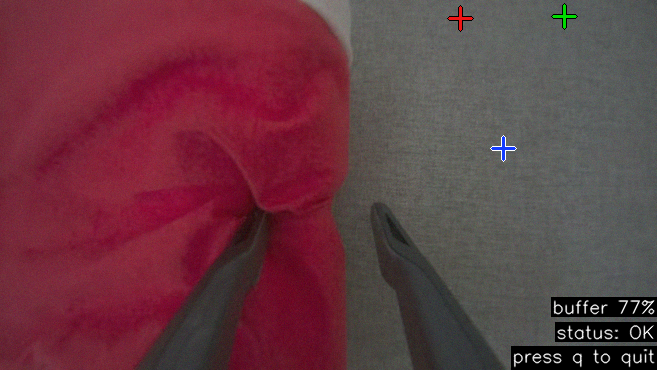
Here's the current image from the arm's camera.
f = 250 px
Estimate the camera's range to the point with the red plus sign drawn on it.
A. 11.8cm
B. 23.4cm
A
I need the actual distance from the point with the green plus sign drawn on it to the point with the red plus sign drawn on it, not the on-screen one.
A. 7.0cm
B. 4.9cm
B
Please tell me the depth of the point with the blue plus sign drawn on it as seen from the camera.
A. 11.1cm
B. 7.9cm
A
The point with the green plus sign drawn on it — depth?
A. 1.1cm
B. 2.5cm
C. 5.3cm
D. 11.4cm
D
